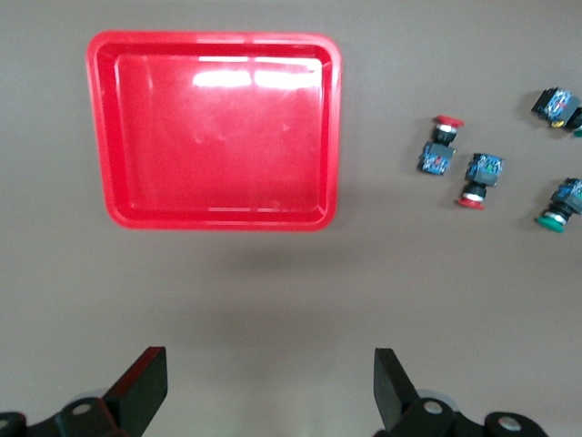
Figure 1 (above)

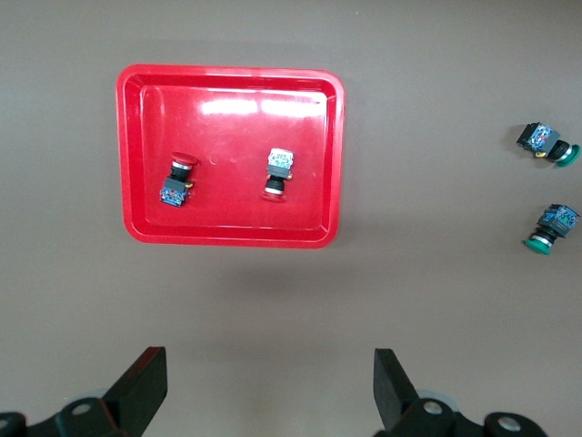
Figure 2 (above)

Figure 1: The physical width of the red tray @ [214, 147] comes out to 33 centimetres.
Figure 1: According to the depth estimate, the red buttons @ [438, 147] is 48 centimetres from the camera.
